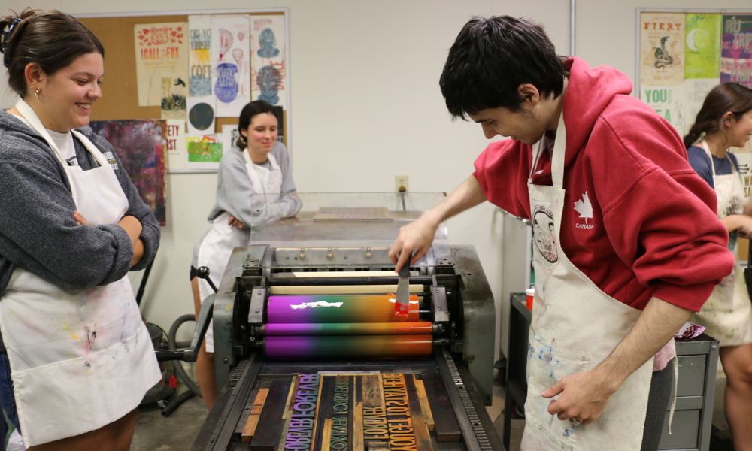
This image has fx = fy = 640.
Along the viewing direction, how far away is the rainbow inked roller seen at (348, 346)? The rainbow inked roller seen at (348, 346) sits 177 cm from the camera.
Estimate how far from the lens the woman in background seen at (242, 210) is. The depth of the woman in background seen at (242, 210) is 274 cm.
Please determine how far apart the rainbow inked roller seen at (348, 346) and the woman in background seen at (242, 210) are. The segment joining the rainbow inked roller seen at (348, 346) and the woman in background seen at (242, 210) has a length of 116 cm.
How far off is the wooden type block seen at (441, 409) from the metal ink knife seen at (403, 292)? As the crow flies, the metal ink knife seen at (403, 292) to the wooden type block seen at (441, 409) is 30 cm.
i need the depth for the wooden type block seen at (441, 409) The depth of the wooden type block seen at (441, 409) is 155 cm.
